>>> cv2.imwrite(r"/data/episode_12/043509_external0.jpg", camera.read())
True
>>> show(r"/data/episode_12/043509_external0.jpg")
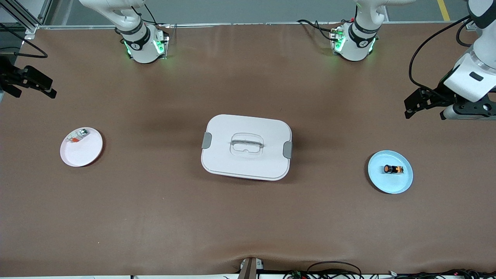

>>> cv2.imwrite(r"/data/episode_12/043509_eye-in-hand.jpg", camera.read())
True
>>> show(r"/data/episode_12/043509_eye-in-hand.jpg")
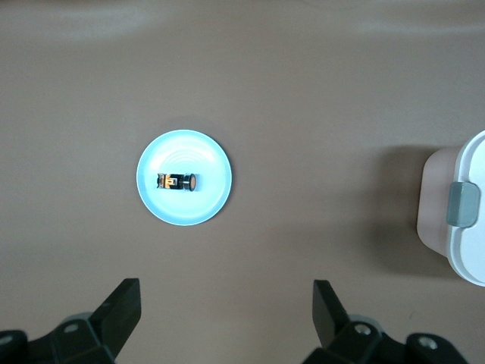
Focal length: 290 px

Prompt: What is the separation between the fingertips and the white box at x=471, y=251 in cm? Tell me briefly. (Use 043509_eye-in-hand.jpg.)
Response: It's 43.0 centimeters.

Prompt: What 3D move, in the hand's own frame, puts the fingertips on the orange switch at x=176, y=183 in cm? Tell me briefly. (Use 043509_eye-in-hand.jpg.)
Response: 11.9 centimeters left, 3.2 centimeters up and 39.1 centimeters forward to reach the orange switch at x=176, y=183.

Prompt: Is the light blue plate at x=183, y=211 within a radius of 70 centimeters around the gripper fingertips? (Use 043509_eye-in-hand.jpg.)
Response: Yep.

